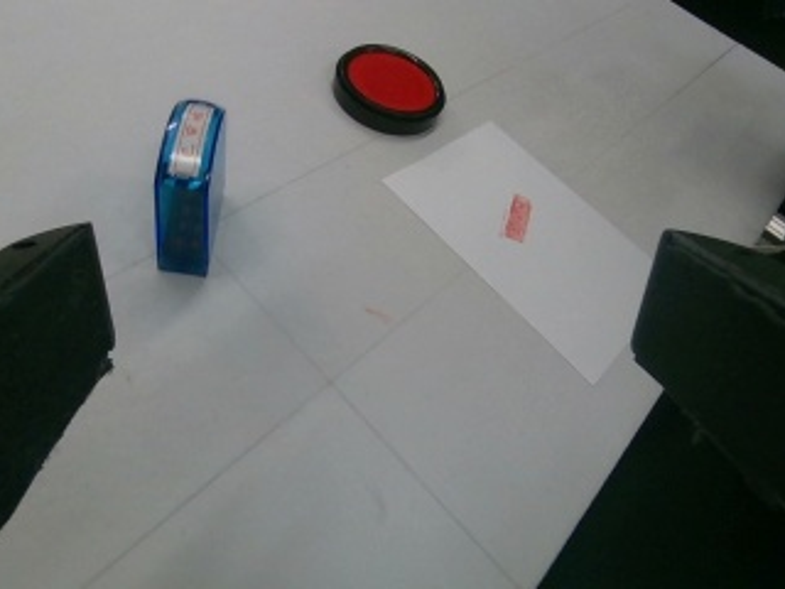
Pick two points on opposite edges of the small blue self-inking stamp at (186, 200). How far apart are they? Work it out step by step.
Actual size ≈ 7.0 cm
Endpoints: (178, 274), (197, 101)
Size in pixels = √((197 - 178)² + (274 - 101)²) = 174 px
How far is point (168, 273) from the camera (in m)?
0.23
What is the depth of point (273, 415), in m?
0.20
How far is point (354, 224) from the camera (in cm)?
26.7
